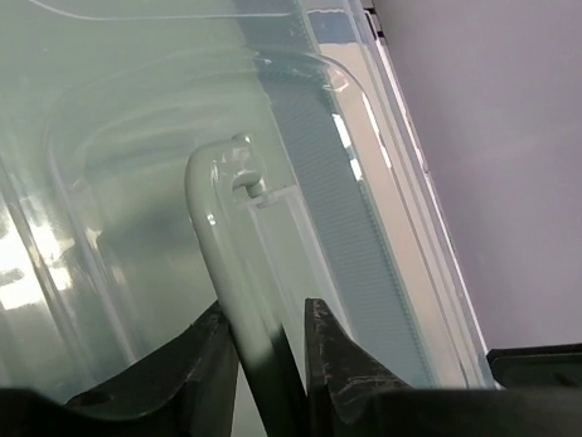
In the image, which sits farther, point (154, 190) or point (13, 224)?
point (154, 190)

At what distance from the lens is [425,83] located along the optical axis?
24.42 inches

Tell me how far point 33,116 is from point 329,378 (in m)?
0.182

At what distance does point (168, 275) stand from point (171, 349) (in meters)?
0.128

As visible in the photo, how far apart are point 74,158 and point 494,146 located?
1.632 ft

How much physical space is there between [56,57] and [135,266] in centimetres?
9.8

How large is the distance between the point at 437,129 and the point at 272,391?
55.6cm

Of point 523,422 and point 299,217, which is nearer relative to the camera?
point 523,422

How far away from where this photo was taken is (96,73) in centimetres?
23.1

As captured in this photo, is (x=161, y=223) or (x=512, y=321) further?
(x=512, y=321)

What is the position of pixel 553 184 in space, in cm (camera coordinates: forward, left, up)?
(54.7, -29.0, 3.7)

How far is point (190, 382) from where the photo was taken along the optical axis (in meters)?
0.082

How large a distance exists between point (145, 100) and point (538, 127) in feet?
1.489

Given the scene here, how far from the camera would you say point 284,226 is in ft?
0.545

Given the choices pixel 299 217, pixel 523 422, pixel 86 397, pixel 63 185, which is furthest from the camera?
pixel 63 185

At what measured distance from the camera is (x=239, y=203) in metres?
0.145

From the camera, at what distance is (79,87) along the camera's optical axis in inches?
8.80

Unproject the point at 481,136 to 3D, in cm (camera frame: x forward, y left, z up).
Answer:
(58.8, -22.5, 9.6)

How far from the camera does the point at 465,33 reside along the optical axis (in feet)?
1.869

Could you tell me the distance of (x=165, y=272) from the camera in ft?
0.732

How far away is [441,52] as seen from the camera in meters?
0.595

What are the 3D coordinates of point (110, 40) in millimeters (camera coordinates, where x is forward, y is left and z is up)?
(240, 86, 84)

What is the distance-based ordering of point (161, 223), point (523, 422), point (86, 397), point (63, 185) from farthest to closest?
point (161, 223) > point (63, 185) > point (86, 397) > point (523, 422)
